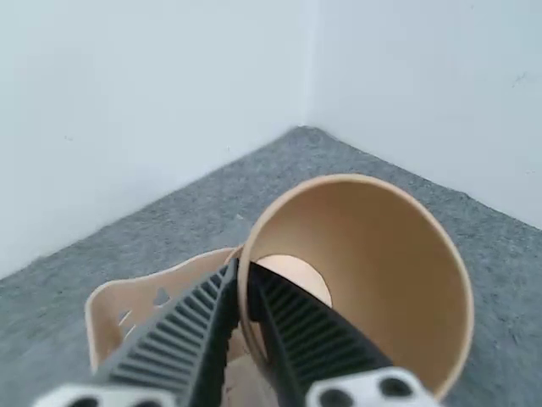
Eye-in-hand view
1. How far does the camera sit from the basket seen at (126, 302)? Roughly is fine.
23 cm
2. Is point (506, 335) nearer to the point the photo was taken from than point (367, 370)?
Nope
3. I need the actual distance from point (132, 59) to the basket seen at (126, 302), not the on-screen one. Roughly is fine.
30 cm
4. Point (65, 297) is how far from the camera? Roughly is fine.
40 cm
5. So how far away from us is point (92, 390) in this picture? Roughly is fine.
7 cm
6. What depth would a depth sensor at the camera report for point (132, 59)? Roughly is fine.
42 cm
